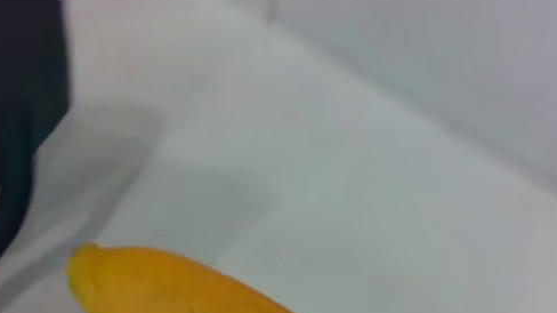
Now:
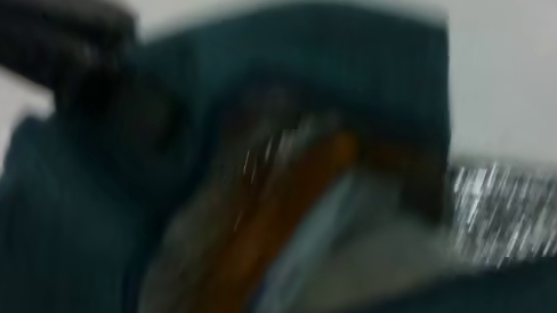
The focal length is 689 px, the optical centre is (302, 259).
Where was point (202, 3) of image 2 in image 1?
out of view
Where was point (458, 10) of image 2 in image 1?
out of view
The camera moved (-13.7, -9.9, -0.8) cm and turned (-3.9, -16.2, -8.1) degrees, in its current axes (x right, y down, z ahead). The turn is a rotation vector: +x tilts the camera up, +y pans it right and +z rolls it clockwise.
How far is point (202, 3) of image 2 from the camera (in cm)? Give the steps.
In image 1: out of view, so can't triangulate
Depth ~ 60.3 cm
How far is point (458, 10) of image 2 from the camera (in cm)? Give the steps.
In image 1: out of view, so can't triangulate
Depth ~ 54.9 cm
